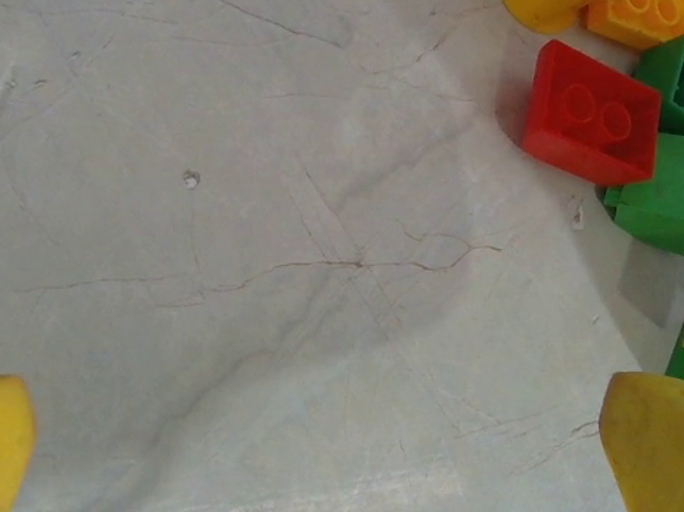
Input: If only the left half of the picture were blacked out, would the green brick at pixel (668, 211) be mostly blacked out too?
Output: no
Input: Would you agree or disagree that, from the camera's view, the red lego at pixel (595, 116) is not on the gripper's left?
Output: agree
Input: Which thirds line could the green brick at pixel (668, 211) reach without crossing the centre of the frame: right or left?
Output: right
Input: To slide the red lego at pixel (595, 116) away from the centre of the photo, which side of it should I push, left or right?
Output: left
